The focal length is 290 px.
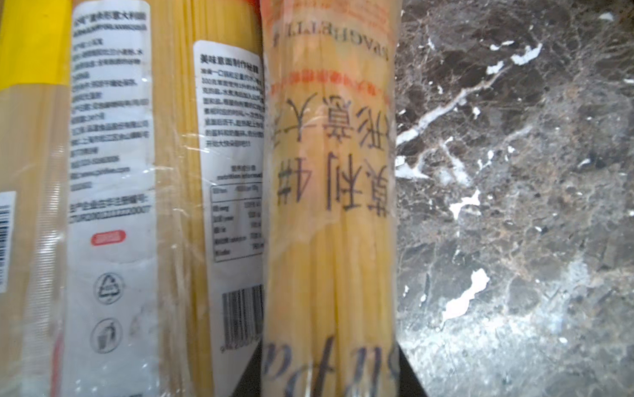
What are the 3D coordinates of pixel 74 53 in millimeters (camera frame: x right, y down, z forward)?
(-106, -59, 125)

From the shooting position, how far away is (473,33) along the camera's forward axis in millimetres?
162

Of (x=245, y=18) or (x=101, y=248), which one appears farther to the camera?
(x=245, y=18)

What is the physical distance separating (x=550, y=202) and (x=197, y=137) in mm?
182

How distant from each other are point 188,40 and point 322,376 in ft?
0.440

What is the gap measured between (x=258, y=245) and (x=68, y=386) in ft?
0.262

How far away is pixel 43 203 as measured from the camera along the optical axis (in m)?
0.124

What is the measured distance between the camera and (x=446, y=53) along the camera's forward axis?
0.161m

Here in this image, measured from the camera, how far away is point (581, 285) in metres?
0.148

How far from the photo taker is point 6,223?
0.128 meters

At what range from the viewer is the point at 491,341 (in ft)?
0.481

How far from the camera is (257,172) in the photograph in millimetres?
133

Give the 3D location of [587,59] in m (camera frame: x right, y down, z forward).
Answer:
(0.162, -0.077, 0.158)

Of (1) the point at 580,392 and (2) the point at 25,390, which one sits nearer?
(2) the point at 25,390

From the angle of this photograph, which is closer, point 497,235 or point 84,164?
point 84,164

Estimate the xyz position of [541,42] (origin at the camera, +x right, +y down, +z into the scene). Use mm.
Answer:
(135, -88, 160)

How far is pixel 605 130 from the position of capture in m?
0.154

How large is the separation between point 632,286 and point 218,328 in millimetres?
204

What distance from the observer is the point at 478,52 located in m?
0.161

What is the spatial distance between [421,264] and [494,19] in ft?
0.474
